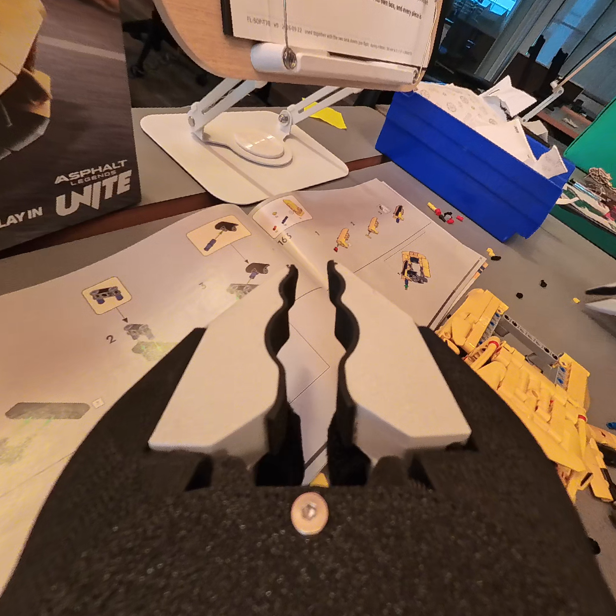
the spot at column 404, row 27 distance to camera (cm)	30.0
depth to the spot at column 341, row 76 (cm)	24.7
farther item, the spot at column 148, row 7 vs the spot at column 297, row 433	spot at column 148, row 7
